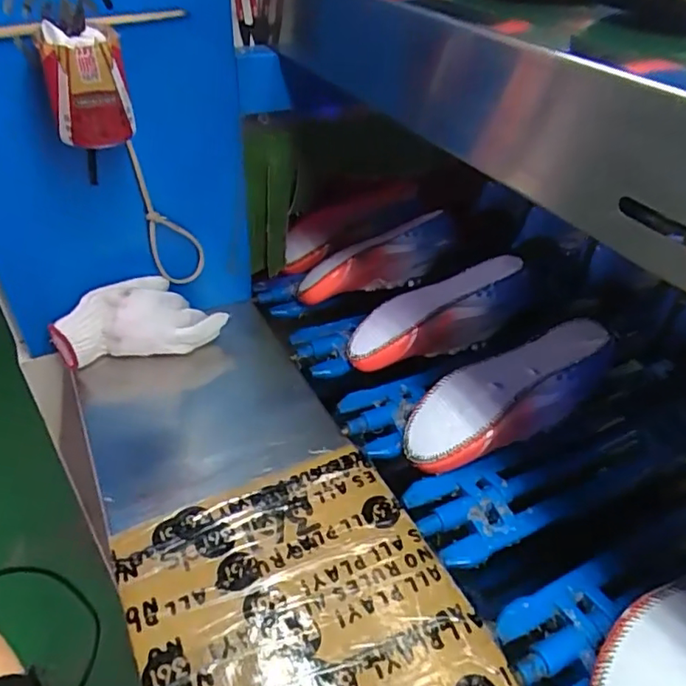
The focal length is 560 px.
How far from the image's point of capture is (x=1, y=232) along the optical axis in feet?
1.88

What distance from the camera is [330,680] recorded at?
15.95 inches

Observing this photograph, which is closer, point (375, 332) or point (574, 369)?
point (574, 369)

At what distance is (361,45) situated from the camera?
604 mm

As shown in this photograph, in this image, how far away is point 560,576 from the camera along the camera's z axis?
509 millimetres

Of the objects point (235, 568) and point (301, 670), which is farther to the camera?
point (235, 568)

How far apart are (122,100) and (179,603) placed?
42.4 centimetres

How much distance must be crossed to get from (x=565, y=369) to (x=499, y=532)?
186 mm

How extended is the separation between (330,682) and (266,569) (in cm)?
9.9

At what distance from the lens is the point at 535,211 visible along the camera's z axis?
2.838ft

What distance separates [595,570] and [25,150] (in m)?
0.67

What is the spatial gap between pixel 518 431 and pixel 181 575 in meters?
0.36

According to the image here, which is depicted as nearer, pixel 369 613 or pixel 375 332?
pixel 369 613

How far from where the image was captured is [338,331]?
0.75m

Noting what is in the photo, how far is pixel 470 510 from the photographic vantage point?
55.0 cm

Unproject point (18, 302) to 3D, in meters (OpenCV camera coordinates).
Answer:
(-0.363, -0.045, 0.618)

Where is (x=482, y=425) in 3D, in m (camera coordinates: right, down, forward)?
(0.143, 0.085, 0.579)

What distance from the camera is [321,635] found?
0.43m

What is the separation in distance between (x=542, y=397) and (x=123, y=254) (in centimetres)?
49.1

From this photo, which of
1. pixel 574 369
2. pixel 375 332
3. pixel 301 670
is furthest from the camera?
pixel 375 332

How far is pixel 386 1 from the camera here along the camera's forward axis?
47.3cm

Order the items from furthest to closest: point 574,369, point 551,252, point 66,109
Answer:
point 551,252 → point 574,369 → point 66,109

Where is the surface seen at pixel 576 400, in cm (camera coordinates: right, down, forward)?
(27.0, 6.6, 65.3)
